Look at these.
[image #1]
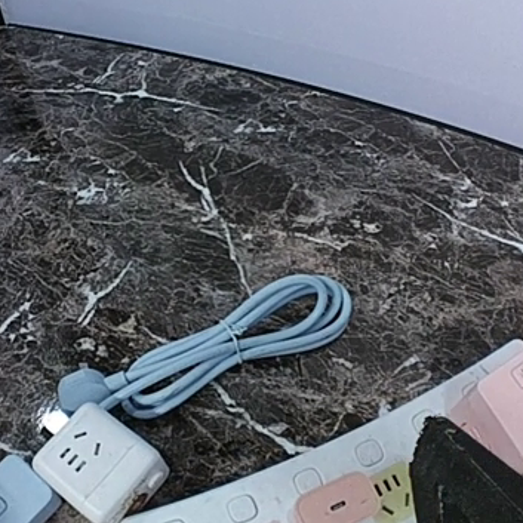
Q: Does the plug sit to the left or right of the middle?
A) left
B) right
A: A)
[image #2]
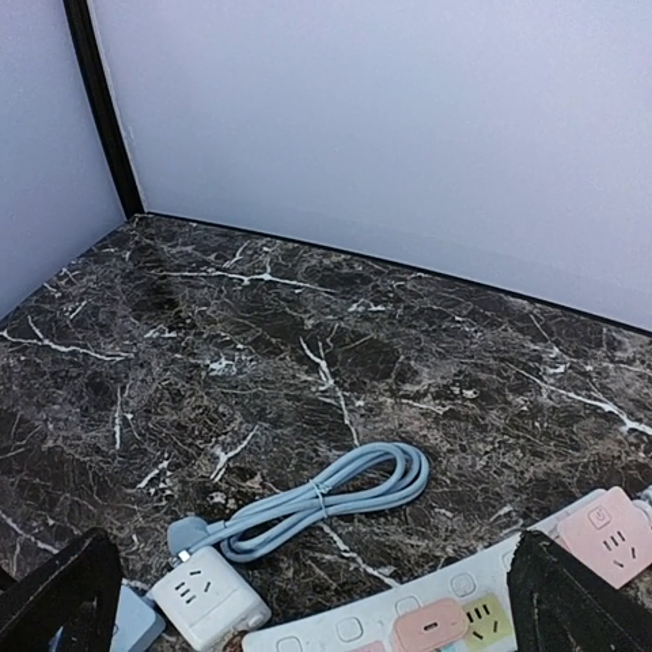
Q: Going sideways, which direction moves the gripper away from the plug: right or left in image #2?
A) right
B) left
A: A)
